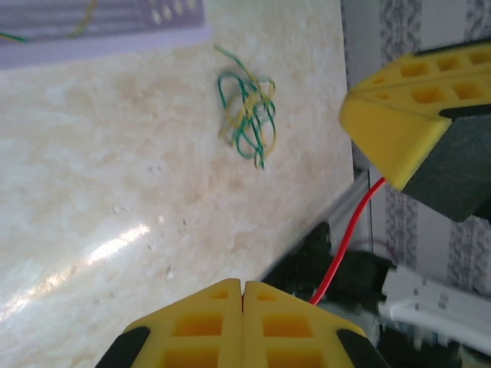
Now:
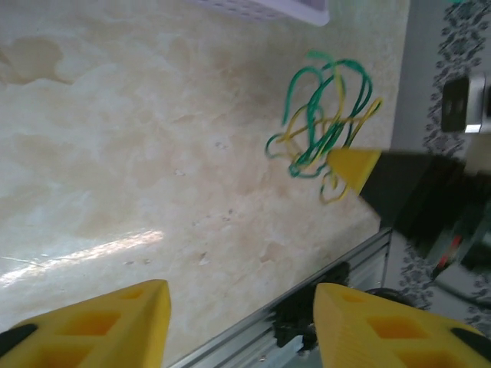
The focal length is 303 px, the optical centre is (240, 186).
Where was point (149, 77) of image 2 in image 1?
[54, 136]
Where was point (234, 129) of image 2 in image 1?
[164, 148]
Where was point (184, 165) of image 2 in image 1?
[121, 201]
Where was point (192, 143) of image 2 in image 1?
[123, 178]
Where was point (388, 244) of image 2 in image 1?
[368, 187]
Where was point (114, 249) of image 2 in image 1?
[77, 296]
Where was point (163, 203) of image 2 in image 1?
[112, 241]
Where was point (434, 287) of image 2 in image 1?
[416, 218]
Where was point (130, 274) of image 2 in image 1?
[100, 310]
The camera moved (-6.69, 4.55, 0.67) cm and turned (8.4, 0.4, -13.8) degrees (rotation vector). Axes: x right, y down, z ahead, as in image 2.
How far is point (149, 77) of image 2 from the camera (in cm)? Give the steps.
Same point in image 1: (54, 136)
Lens distortion: small
Corrected for the turn = (54, 136) rotated by (-8.4, -0.4, 13.8) degrees = (67, 138)
Disparity in x = 67 - 149 = -82 px
Pixels from centre = 67 - 240 = -173 px
Depth = (focal length · move right - pixels from centre · move ahead) / disparity = (303 · (-6.69) - (-173) · 0.67) / (-82) = (-2027.07 - (-115.91)) / (-82) = -1911.16 / (-82) = 23.3 cm
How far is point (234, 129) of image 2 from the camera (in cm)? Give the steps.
Same point in image 1: (164, 148)
Lens distortion: small
Corrected for the turn = (164, 148) rotated by (-8.4, -0.4, 13.8) degrees = (169, 175)
Disparity in x = 169 - 234 = -65 px
Pixels from centre = 169 - 240 = -71 px
Depth = (focal length · move right - pixels from centre · move ahead) / disparity = (303 · (-6.69) - (-71) · 0.67) / (-65) = (-2027.07 - (-47.57)) / (-65) = -1979.5 / (-65) = 30.5 cm
